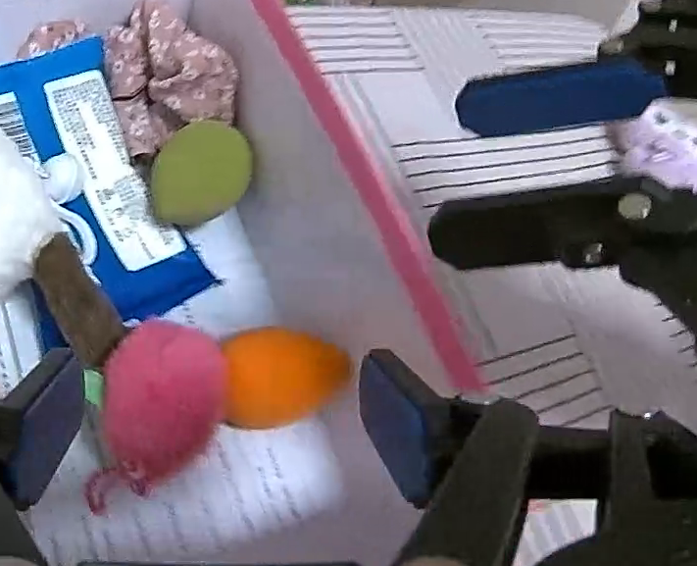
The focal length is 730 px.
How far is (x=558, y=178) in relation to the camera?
0.451 m

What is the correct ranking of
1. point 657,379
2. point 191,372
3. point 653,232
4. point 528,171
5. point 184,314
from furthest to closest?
point 528,171 → point 657,379 → point 184,314 → point 191,372 → point 653,232

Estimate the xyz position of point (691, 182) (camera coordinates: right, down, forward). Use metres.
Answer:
(0.237, -0.060, 0.459)

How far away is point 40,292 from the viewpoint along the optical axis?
0.270 metres

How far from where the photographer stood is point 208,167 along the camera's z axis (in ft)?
1.008

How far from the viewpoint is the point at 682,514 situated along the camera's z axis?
2.91 inches

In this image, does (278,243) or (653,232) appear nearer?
(653,232)

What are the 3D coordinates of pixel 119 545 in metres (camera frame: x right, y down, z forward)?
(-0.081, 0.100, 0.251)

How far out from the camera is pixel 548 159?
1.503 ft

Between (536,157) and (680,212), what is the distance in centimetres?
33.1

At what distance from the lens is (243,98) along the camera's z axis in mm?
320

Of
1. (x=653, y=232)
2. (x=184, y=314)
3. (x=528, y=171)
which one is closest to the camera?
(x=653, y=232)

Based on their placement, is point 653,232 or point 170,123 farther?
point 170,123

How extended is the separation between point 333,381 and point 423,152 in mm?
186

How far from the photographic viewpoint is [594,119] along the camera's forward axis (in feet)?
0.648

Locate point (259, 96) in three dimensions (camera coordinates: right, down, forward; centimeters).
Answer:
(-3.8, -8.0, 30.7)

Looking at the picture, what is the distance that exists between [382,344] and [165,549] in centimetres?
11.1

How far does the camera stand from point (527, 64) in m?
0.511

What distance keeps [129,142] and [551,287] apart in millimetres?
237

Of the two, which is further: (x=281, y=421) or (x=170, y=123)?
(x=170, y=123)

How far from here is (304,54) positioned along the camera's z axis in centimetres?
26.7

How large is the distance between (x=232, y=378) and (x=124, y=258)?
0.072 meters

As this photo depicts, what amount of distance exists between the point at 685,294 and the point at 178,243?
23.2 cm
